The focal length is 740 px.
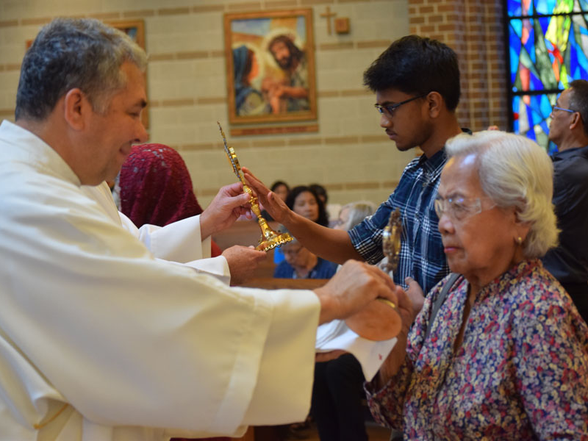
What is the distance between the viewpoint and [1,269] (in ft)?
5.40

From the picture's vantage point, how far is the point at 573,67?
29.6 feet

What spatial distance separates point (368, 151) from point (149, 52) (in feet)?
10.2

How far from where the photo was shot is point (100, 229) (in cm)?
168

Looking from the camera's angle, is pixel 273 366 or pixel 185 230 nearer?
pixel 273 366

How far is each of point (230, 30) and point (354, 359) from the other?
6.21 m

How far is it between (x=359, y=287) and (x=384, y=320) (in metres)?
0.13

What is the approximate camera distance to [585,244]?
3742mm

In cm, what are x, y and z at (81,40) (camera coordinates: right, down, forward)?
(-54, -45, 185)

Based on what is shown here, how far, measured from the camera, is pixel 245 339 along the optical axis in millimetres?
1684

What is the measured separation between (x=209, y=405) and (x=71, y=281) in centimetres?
41

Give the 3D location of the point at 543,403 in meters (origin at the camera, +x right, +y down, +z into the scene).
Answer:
(0.60, 0.44, 1.77)

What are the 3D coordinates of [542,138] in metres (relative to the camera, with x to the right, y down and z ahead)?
(3.05, -1.01, 9.07)

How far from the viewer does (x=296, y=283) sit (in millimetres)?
4321

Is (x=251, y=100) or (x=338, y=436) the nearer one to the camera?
(x=338, y=436)

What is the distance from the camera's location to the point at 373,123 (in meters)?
9.38

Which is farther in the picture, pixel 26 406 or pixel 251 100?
pixel 251 100

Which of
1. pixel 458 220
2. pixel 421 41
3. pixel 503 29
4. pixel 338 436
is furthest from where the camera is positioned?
pixel 503 29

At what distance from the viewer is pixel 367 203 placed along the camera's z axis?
18.9 feet

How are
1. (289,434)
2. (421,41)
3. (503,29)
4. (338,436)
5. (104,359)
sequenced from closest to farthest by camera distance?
1. (104,359)
2. (421,41)
3. (338,436)
4. (289,434)
5. (503,29)

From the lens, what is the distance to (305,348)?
1743mm

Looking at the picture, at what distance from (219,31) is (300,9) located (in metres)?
1.09

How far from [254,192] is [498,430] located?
1416 millimetres
